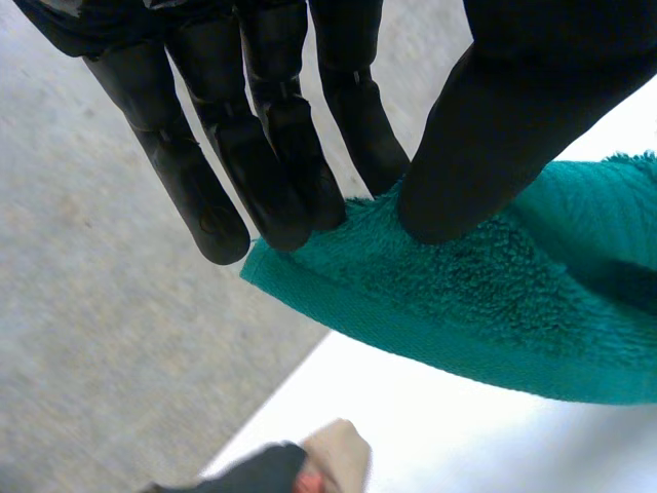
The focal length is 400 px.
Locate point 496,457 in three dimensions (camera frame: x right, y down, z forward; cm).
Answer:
(11.0, 13.7, 26.3)

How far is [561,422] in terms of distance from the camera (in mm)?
249

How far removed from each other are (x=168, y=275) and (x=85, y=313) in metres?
0.123

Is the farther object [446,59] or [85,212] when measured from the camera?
[446,59]

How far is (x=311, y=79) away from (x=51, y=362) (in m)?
0.576

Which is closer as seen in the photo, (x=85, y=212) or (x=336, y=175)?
(x=85, y=212)

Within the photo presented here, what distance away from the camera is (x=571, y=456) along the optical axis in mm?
230

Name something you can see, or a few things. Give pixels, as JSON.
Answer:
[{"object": "towel", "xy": [452, 298]}]

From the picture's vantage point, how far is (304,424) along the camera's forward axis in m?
0.487

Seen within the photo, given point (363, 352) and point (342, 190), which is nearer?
point (363, 352)

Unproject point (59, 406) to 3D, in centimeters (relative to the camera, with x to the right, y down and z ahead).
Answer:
(-37.7, 21.8, 55.7)

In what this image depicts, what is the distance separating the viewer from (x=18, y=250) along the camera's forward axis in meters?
0.545

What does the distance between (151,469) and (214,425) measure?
0.105m

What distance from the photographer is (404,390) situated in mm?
388

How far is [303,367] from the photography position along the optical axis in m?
0.643

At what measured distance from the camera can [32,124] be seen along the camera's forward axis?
55.0cm

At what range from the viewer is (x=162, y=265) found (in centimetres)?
59.8

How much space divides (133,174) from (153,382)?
30.9 cm
